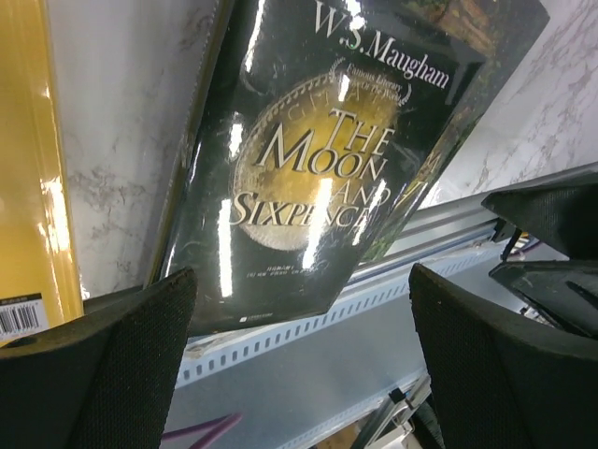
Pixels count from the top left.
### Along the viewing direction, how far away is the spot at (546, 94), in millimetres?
320 mm

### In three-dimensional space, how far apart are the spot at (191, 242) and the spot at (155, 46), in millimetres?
89 mm

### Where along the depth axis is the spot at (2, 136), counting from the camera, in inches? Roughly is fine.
5 in

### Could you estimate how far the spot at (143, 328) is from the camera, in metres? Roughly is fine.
0.10 m

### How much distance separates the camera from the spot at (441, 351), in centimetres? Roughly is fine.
11 cm

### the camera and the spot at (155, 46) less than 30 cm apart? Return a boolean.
true

